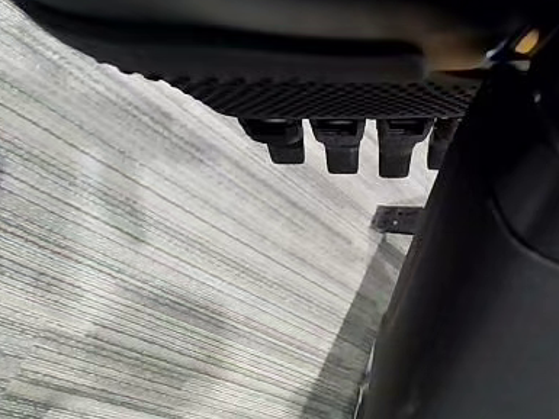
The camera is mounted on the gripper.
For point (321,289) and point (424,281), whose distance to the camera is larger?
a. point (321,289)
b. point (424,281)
a.
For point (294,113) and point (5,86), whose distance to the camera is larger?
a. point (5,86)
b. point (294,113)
a.
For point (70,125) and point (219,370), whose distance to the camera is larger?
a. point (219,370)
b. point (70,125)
a.
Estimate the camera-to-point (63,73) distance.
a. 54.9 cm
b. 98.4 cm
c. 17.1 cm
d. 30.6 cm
a.
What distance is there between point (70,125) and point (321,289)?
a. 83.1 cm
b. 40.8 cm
b.
